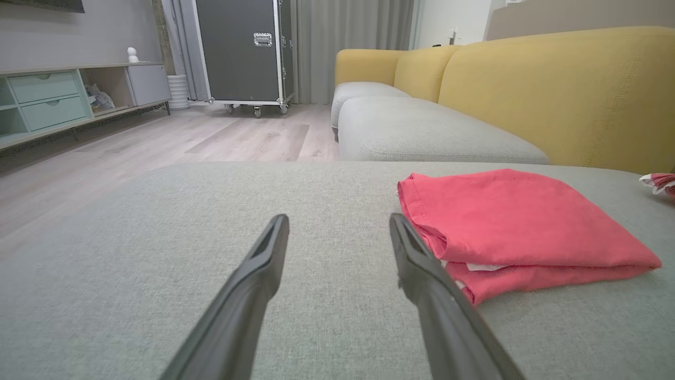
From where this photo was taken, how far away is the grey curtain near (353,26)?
Approximately 315.2cm
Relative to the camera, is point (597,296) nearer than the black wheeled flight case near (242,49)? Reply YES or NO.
YES
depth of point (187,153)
Approximately 160.1cm
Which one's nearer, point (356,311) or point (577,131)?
Point (356,311)
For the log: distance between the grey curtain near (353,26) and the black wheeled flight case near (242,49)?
Approximately 158.2cm
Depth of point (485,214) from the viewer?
Approximately 24.9cm
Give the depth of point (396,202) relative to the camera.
Approximately 31.5cm
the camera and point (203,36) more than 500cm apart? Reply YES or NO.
NO
